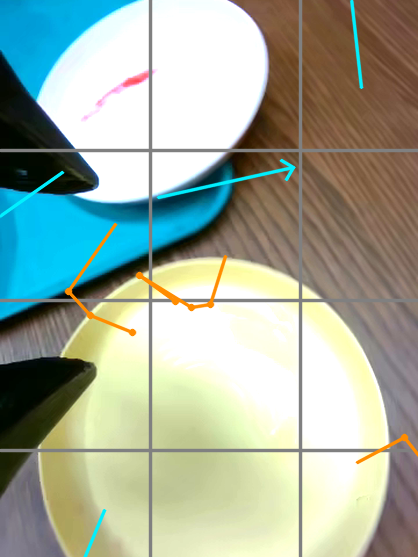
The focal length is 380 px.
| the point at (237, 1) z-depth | 34.5 cm |
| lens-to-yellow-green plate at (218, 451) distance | 21.9 cm |
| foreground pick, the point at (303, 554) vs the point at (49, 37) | The point at (303, 554) |
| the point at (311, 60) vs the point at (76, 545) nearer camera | The point at (76, 545) |
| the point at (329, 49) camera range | 31.0 cm |
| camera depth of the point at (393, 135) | 27.3 cm |
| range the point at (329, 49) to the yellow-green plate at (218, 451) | 32.0 cm |
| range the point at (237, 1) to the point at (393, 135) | 20.1 cm |
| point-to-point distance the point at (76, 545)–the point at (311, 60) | 37.7 cm |
